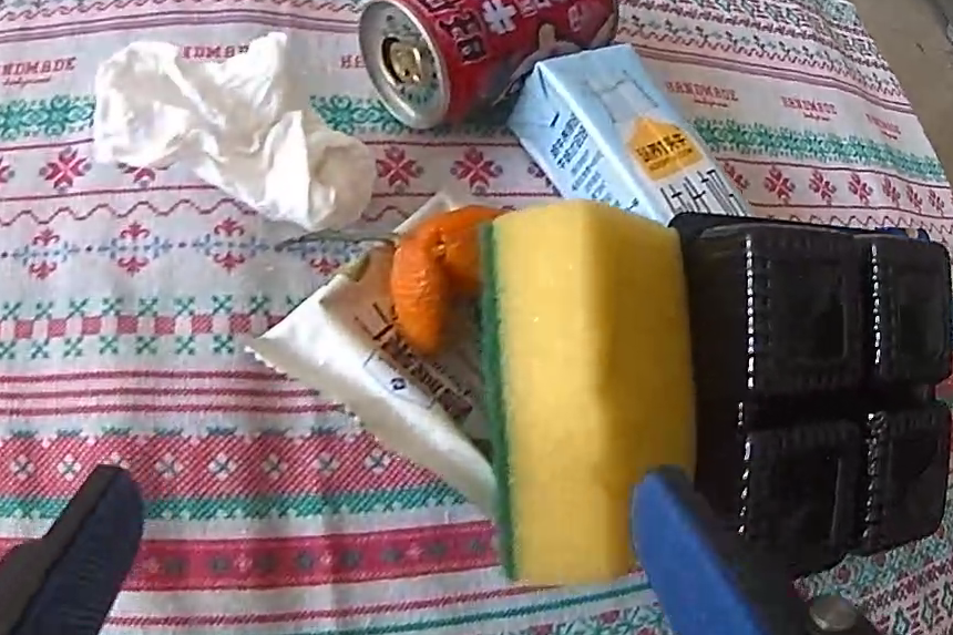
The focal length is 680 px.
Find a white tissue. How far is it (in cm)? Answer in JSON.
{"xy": [233, 123], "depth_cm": 18.9}
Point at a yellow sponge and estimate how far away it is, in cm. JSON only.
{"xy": [583, 283], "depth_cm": 14.1}
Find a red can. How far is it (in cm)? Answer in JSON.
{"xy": [448, 42], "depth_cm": 19.9}
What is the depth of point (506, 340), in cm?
15.0
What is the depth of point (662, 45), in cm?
28.2
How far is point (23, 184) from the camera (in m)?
0.203
